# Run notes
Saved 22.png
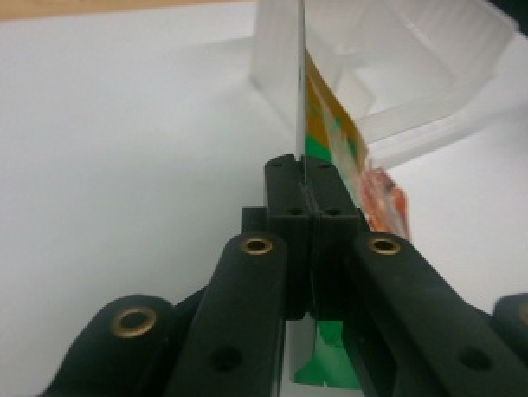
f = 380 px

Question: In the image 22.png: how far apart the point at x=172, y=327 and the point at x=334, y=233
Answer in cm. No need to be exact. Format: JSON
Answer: {"answer_cm": 4}

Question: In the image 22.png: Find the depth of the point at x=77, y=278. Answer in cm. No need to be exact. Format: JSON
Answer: {"answer_cm": 22}

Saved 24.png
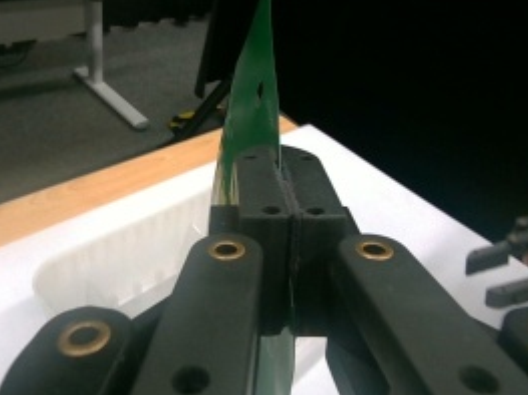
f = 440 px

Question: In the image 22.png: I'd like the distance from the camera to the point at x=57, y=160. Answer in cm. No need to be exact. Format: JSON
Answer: {"answer_cm": 27}

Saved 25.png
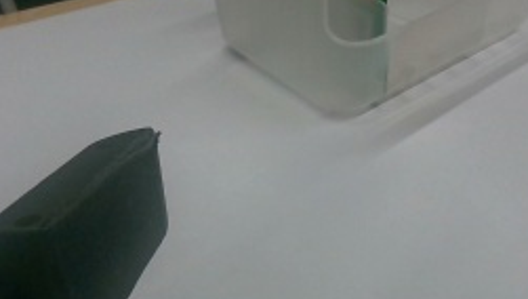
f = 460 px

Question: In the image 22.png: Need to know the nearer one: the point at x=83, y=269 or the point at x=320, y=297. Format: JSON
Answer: {"answer": "point at x=320, y=297"}

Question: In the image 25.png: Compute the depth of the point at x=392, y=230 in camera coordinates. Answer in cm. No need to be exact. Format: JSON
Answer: {"answer_cm": 20}

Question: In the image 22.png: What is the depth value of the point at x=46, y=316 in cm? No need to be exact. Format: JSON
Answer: {"answer_cm": 21}

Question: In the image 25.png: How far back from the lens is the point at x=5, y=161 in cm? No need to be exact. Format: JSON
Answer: {"answer_cm": 25}

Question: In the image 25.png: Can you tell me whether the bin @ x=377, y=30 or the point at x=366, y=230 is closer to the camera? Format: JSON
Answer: {"answer": "point at x=366, y=230"}

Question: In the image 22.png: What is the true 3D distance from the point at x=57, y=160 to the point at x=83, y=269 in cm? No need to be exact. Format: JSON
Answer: {"answer_cm": 9}

